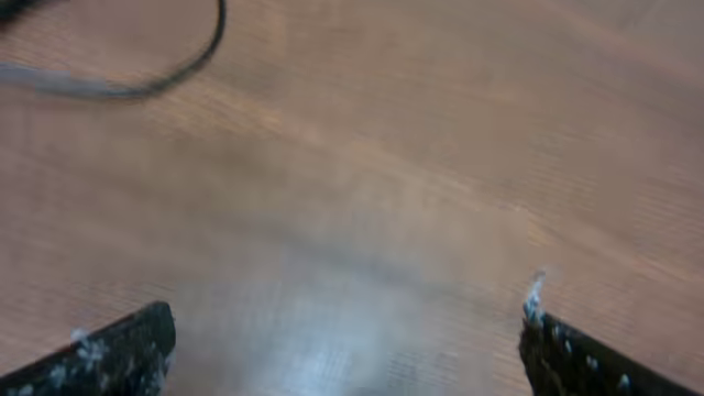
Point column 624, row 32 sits 17.6 inches from the camera.
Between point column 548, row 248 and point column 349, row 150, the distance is 5.2 inches.
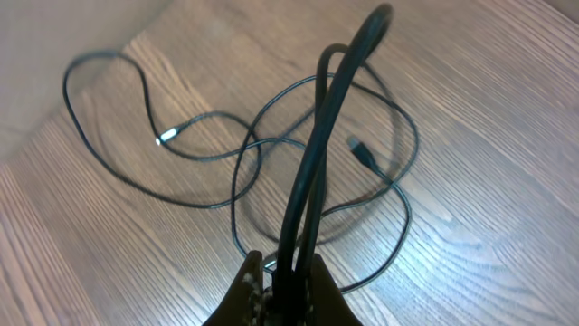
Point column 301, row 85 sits 14.9 inches from the camera.
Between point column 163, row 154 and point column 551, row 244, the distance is 18.3 inches.
